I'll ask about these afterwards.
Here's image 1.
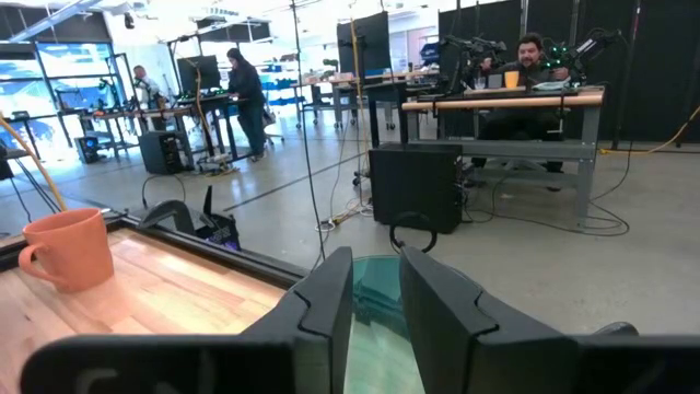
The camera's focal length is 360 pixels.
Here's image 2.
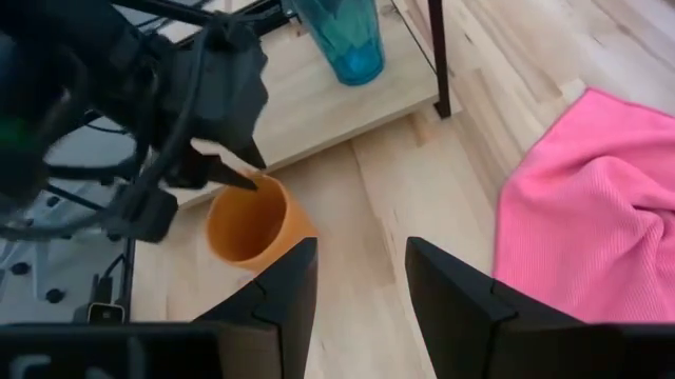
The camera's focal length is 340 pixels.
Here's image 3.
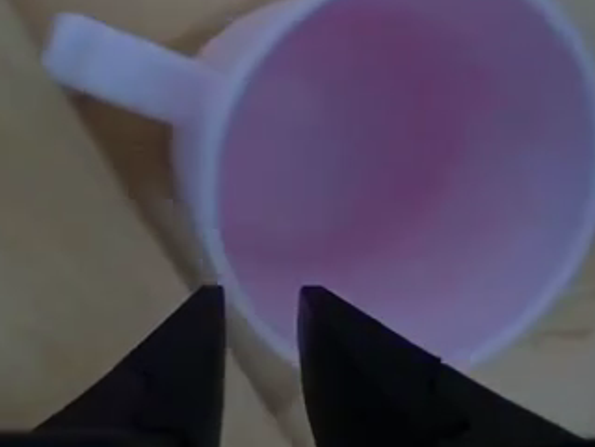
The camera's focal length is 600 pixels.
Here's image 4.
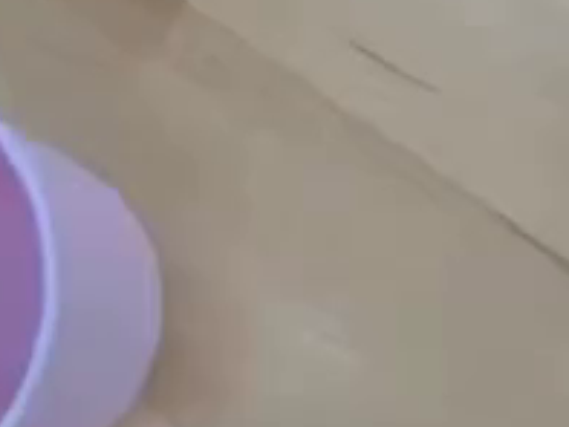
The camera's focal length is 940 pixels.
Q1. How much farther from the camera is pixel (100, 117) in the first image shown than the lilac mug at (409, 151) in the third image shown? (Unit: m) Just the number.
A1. 4.61

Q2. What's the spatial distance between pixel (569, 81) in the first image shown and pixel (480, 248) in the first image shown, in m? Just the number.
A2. 1.33

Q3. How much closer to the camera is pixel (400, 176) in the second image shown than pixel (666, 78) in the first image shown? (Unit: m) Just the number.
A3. 2.63

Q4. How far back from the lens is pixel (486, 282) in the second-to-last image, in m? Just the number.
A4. 0.16

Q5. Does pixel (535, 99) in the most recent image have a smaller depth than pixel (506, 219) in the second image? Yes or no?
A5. yes

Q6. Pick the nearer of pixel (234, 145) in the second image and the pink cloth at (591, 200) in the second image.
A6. pixel (234, 145) in the second image

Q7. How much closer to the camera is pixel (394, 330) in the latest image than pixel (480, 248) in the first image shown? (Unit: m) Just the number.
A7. 2.04

